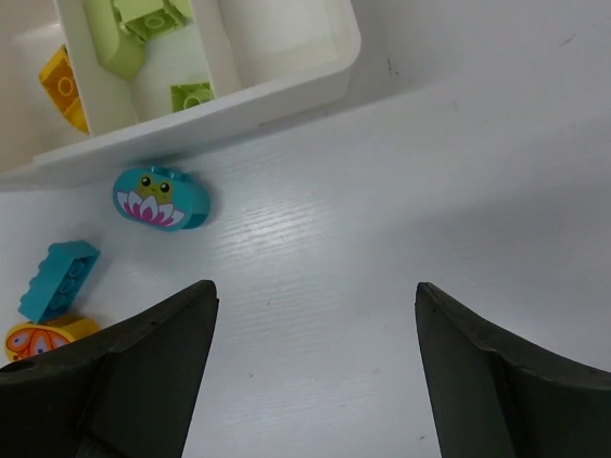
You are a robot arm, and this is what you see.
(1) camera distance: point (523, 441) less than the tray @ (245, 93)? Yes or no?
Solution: yes
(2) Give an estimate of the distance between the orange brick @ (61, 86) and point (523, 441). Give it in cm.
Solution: 36 centimetres
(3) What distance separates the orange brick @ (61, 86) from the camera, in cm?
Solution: 32 centimetres
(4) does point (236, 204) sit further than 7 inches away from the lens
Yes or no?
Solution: yes
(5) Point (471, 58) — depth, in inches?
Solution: 12 inches
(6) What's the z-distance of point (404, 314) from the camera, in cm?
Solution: 32 centimetres
